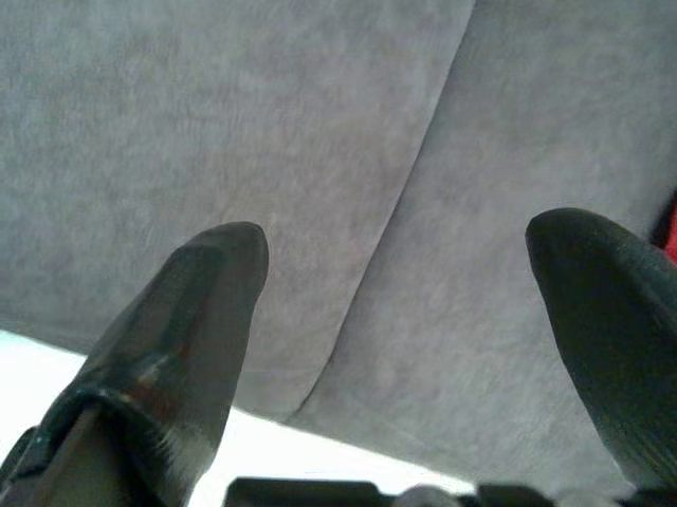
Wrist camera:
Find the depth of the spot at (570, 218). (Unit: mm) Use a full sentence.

Relative to the camera, the spot at (570, 218) sits at a depth of 89 mm.

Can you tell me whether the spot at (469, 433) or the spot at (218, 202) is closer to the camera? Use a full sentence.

Looking at the spot at (469, 433) and the spot at (218, 202), the camera sits closer to the spot at (218, 202).

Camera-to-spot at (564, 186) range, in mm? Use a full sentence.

In this image, the depth of the spot at (564, 186) is roughly 281 mm.

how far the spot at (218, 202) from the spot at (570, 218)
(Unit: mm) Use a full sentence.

The distance of the spot at (218, 202) from the spot at (570, 218) is about 172 mm.

